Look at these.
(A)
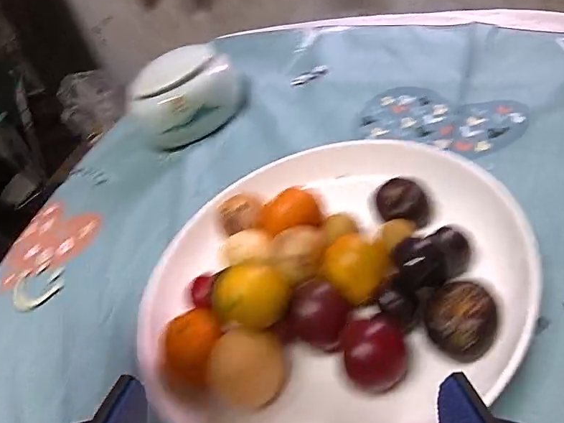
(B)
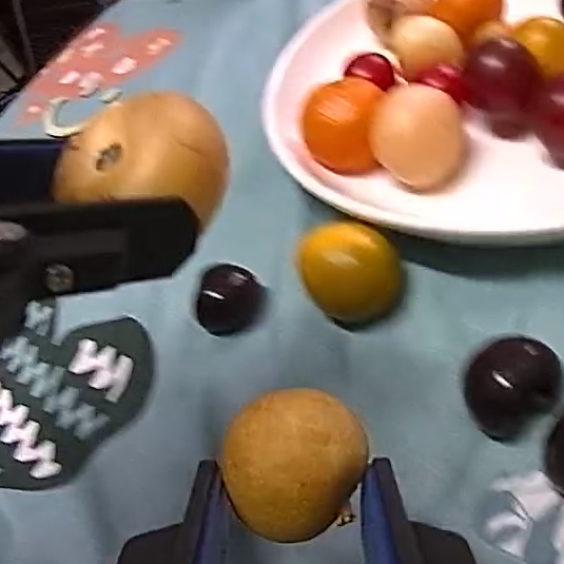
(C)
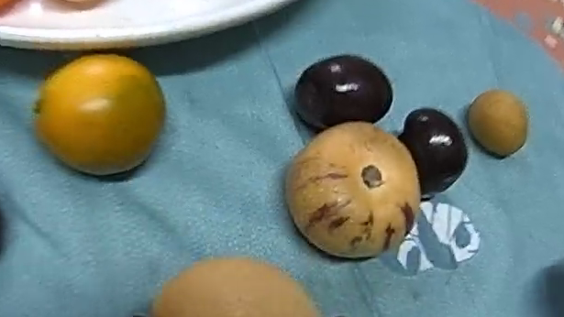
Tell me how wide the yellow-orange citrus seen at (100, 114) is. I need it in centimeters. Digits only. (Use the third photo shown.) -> 4.1
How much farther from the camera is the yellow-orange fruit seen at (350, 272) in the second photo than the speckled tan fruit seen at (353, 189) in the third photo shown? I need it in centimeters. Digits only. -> 7.4
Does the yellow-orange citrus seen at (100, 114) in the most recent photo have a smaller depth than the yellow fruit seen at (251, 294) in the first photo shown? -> Yes.
